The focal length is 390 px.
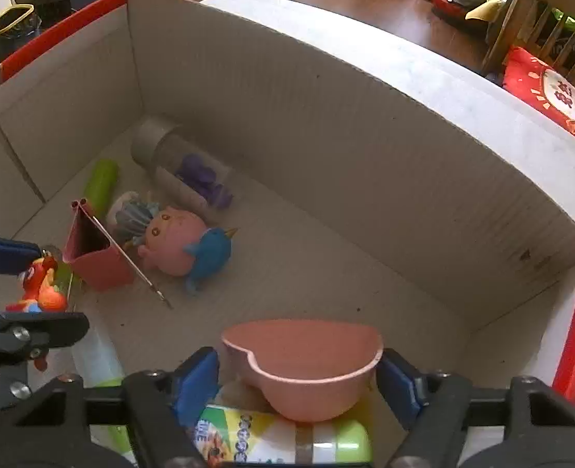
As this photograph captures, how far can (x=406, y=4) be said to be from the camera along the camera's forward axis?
1.942 m

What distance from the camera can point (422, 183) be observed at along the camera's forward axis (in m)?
0.166

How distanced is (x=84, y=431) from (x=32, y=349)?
0.075 meters

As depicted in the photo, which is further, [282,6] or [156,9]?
[282,6]

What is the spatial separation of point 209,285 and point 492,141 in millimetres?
265

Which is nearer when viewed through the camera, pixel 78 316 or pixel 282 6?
pixel 78 316

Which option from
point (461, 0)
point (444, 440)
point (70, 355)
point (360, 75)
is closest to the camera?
point (444, 440)

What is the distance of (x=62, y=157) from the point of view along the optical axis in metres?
0.215

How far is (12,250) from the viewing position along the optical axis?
0.149 metres

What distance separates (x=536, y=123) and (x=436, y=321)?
267mm

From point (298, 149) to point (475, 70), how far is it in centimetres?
190.4

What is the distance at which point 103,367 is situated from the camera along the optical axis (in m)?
0.164

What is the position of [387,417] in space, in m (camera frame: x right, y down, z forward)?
(0.052, 0.095, 0.180)

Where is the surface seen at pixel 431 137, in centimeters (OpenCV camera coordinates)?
(5.9, -4.0, 14.8)

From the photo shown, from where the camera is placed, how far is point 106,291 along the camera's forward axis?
0.200m

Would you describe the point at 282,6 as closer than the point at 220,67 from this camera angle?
No

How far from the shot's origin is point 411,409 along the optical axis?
0.095 meters

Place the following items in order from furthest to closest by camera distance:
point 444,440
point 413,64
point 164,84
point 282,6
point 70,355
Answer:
point 282,6, point 413,64, point 164,84, point 70,355, point 444,440

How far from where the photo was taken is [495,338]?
0.566 feet

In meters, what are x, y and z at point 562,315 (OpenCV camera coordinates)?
(0.106, 0.029, 0.119)

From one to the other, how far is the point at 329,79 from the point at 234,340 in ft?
0.386

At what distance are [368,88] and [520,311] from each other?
12.7 centimetres

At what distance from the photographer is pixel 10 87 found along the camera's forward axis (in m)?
0.150
